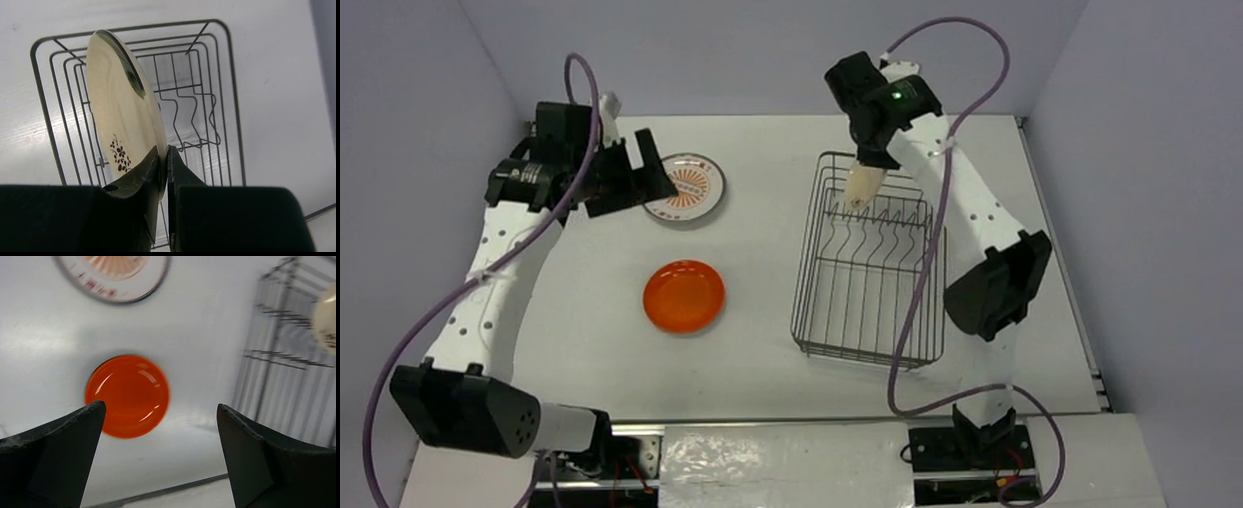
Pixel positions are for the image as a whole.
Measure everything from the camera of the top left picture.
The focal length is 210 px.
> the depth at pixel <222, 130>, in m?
0.397 m
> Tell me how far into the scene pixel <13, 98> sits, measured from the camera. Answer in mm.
331 mm
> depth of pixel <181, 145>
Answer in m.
0.384 m
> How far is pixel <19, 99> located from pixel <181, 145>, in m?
0.283 m
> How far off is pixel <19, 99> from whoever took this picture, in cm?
33.2 cm
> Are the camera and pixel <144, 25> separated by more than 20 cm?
yes
